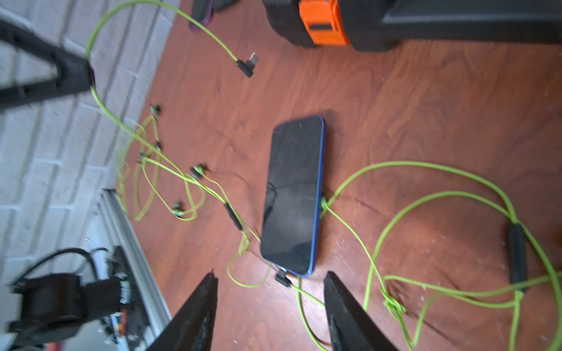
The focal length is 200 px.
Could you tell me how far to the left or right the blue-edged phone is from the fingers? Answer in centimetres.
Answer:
right by 2.1
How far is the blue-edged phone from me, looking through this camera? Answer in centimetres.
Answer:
20.0
